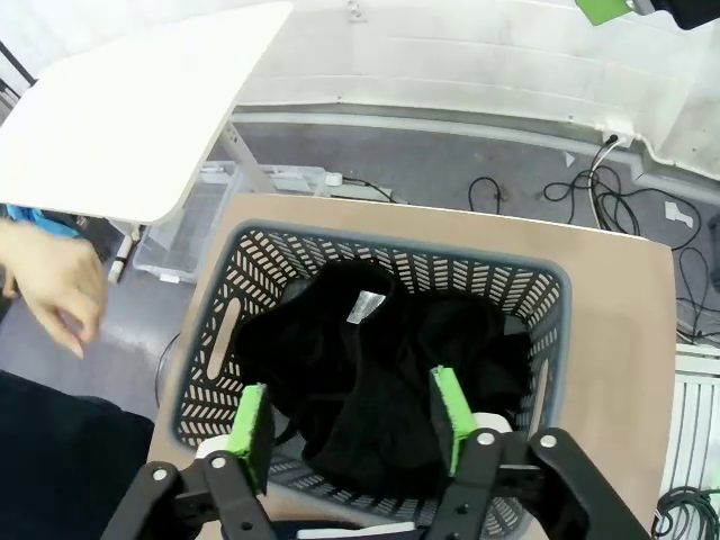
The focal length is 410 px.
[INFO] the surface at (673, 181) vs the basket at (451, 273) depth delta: 92.4 centimeters.
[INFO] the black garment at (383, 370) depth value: 29.6 centimeters.
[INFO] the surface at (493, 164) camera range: 149.9 centimeters.
